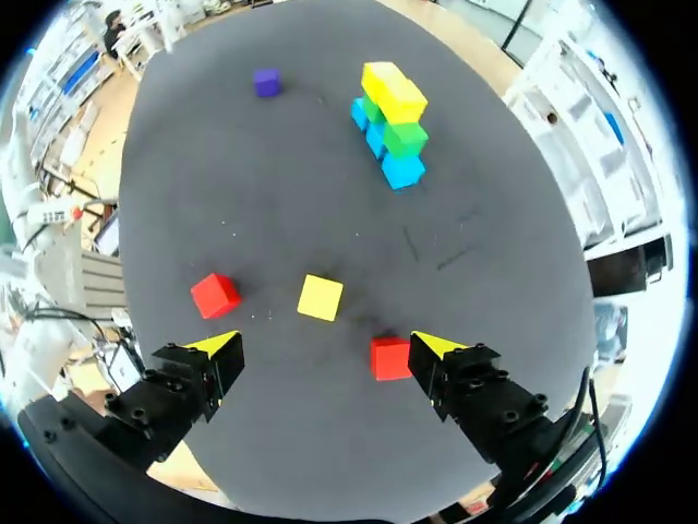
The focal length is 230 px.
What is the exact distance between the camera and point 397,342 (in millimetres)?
181

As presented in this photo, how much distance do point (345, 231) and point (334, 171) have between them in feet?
0.22

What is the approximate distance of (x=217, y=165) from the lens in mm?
232

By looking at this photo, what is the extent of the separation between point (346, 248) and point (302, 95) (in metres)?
0.22

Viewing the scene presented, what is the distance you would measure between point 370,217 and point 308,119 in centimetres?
14.6

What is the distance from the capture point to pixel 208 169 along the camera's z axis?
23.1 centimetres

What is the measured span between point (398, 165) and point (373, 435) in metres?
0.27

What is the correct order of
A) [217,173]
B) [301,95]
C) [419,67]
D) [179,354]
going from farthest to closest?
[419,67] > [301,95] > [217,173] > [179,354]

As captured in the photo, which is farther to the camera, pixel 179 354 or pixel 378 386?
pixel 378 386

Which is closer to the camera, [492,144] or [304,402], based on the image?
[304,402]

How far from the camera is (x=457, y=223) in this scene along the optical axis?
0.730ft

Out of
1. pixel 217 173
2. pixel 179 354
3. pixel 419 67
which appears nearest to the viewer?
pixel 179 354

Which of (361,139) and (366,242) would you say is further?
(361,139)

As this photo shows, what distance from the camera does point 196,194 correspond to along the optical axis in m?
0.23

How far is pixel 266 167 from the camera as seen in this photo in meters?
0.23

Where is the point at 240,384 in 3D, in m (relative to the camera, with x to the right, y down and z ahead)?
(-0.093, 0.130, 0.189)

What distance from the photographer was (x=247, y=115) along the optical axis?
0.25 metres

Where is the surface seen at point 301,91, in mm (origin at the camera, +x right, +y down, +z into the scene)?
(-45, -223, 256)

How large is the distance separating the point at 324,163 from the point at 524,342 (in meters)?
0.32

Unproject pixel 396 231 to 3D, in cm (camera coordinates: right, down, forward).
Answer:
(6.1, -2.2, 22.0)

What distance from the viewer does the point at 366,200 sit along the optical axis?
0.739 ft

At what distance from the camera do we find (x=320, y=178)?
0.752 feet

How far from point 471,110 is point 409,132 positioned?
0.20 m
